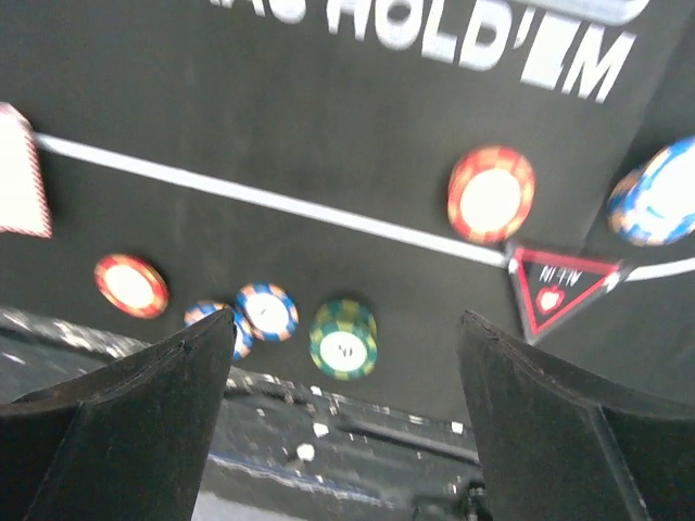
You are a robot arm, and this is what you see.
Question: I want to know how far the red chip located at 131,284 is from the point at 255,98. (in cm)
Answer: about 13.9 centimeters

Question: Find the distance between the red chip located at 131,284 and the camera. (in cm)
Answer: about 26.4 centimeters

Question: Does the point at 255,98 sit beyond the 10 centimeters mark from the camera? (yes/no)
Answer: yes

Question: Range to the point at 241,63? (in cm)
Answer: about 21.1 centimeters

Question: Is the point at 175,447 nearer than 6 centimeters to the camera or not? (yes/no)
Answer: no

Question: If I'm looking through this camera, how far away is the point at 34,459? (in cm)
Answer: about 5.5 centimeters

